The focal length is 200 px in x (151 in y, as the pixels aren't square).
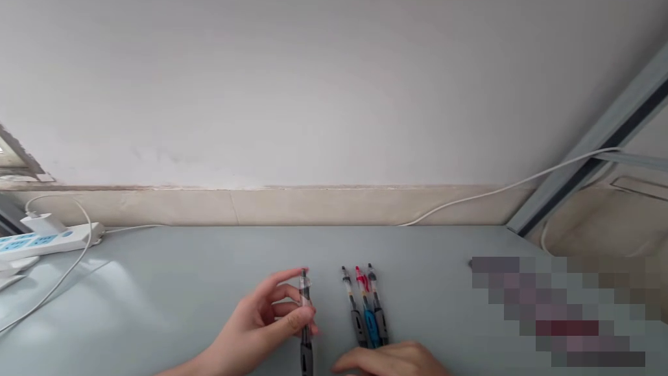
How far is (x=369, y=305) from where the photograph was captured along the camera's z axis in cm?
29.0

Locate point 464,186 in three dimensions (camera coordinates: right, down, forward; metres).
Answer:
(0.263, -0.004, 0.479)

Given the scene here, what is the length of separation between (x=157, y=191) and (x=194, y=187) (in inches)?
3.24

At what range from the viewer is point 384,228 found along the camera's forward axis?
0.502m

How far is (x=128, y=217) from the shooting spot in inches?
15.56

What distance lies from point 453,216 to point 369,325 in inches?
14.50

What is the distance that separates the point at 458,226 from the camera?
536 mm

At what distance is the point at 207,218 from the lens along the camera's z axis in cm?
42.8

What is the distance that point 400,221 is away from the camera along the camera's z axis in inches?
19.80

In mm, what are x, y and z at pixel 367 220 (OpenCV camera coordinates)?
(73, 101, 494)

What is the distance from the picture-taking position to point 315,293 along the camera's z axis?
0.992ft

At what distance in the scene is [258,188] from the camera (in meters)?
0.407

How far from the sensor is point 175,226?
0.425 m

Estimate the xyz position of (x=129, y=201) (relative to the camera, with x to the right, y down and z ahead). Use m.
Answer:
(-0.456, 0.039, 0.375)
